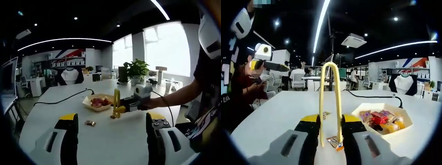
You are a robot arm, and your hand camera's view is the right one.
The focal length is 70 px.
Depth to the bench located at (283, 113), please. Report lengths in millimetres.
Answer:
Around 194 millimetres.
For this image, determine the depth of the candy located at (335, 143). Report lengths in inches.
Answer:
Around 4.3 inches.
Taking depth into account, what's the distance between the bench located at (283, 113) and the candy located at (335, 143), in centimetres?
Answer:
Around 19.2 centimetres.
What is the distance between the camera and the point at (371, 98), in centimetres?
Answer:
Around 43.0 centimetres.
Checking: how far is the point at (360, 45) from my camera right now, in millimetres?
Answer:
Around 2944 millimetres.
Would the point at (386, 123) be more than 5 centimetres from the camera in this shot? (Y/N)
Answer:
Y.
